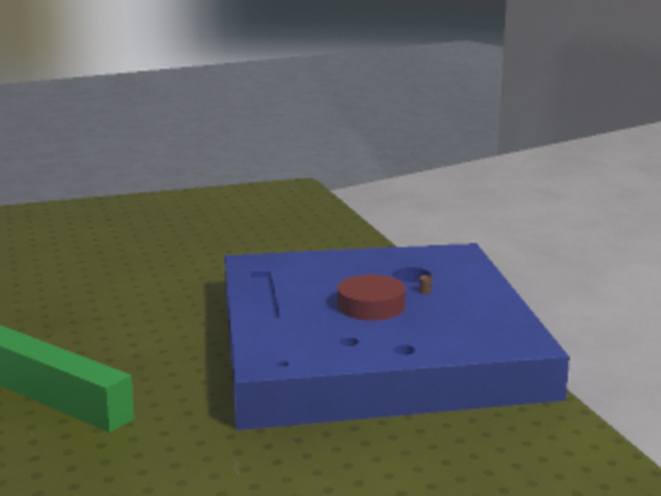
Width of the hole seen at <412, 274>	2 cm
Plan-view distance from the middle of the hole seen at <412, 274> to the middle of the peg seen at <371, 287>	5 cm
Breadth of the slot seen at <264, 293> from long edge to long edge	1 cm
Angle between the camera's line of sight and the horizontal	20°
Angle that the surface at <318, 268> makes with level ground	0°
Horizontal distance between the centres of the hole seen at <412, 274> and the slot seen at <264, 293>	8 cm
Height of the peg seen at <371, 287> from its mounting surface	1 cm
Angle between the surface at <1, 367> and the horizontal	90°
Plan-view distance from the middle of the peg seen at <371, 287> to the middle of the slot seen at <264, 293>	6 cm
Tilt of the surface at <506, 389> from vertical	0°
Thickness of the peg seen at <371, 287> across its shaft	3 cm
